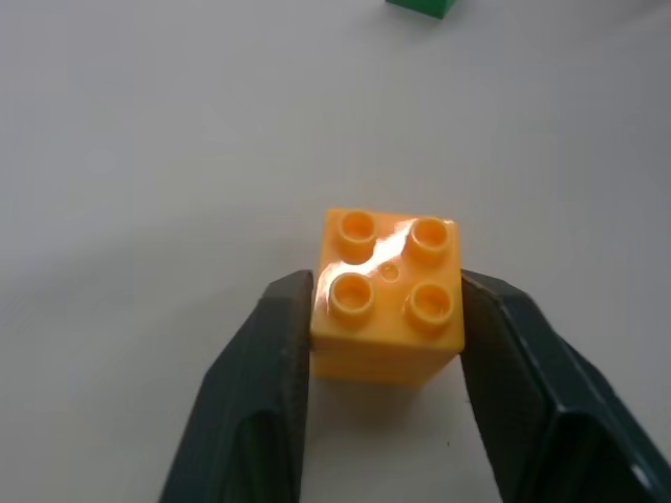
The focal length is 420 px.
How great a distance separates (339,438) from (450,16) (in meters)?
0.18

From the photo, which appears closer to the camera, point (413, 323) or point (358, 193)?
point (413, 323)

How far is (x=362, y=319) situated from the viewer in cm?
8.2

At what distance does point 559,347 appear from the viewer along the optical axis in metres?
0.07

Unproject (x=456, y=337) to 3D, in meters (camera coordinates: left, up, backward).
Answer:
(-0.024, -0.017, -0.083)

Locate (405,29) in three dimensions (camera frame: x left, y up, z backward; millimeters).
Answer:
(-31, 99, -181)

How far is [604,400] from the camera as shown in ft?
0.20

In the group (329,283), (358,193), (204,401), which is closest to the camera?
(204,401)

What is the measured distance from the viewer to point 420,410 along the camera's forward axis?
0.313 ft

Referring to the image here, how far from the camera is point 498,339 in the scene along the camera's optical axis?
0.07 m

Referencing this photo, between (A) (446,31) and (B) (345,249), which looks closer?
(B) (345,249)

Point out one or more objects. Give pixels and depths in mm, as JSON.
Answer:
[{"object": "orange cube", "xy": [389, 300], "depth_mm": 86}]

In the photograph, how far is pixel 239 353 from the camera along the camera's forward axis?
0.07 metres

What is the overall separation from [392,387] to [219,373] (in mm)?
49

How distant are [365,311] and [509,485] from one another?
0.04 meters

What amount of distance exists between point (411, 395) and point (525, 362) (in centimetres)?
4.0

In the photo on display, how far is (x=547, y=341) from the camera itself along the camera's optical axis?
0.07 metres

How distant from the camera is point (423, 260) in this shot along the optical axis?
0.09 m
